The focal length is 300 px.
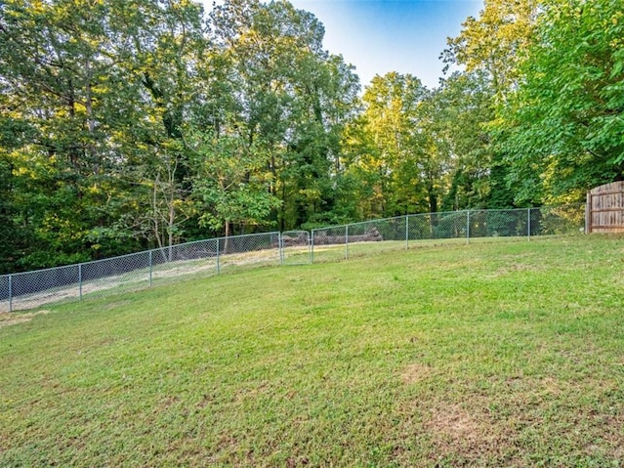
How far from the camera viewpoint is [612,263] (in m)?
5.68

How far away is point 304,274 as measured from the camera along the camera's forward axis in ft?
27.2

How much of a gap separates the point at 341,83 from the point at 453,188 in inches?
462

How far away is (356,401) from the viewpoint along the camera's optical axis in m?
2.46

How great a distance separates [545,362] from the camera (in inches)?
106

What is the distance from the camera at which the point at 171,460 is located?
6.77 feet

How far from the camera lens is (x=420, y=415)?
7.29ft

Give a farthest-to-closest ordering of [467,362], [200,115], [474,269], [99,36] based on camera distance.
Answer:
[200,115], [99,36], [474,269], [467,362]

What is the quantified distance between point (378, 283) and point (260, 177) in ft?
49.6

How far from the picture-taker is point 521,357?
2830 millimetres

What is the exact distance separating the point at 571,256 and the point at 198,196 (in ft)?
53.1

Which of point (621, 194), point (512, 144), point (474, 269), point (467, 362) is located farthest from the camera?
point (512, 144)

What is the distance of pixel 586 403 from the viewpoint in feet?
7.05

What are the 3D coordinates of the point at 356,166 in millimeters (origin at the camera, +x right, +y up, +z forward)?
(3626, 5443, 24319)

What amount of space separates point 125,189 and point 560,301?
17.6m

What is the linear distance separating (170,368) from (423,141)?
26.8m

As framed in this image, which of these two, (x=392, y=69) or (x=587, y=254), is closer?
(x=587, y=254)

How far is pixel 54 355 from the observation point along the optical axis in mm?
4353

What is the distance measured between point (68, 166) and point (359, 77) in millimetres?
20125

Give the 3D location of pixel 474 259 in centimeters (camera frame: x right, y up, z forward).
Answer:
(399, -62, 741)

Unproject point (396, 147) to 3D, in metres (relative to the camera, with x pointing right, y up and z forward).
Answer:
(7.52, 7.69, 26.65)

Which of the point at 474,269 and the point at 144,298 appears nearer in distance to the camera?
the point at 474,269
